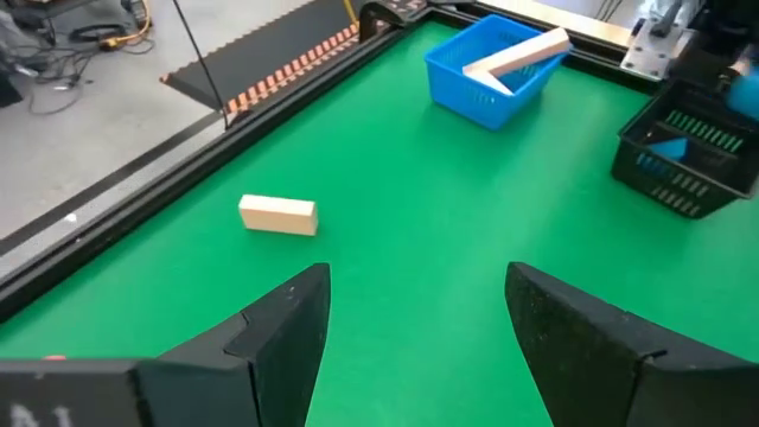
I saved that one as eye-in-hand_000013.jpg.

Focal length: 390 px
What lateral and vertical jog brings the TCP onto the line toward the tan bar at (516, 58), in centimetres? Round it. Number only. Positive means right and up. 14, 8
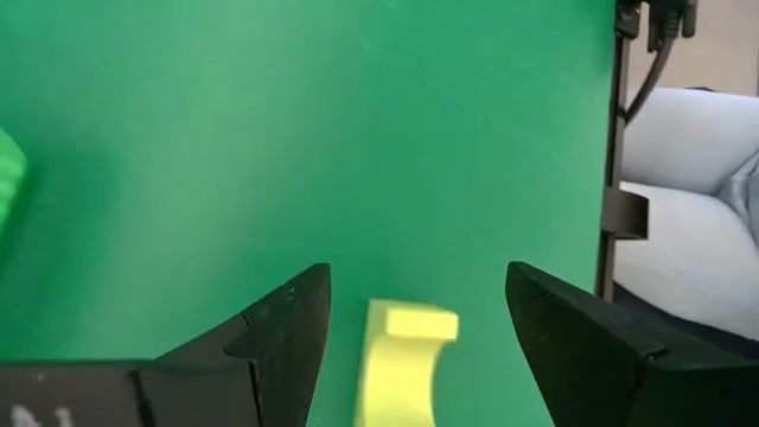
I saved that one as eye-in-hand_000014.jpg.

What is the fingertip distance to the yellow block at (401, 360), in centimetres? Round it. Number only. 6
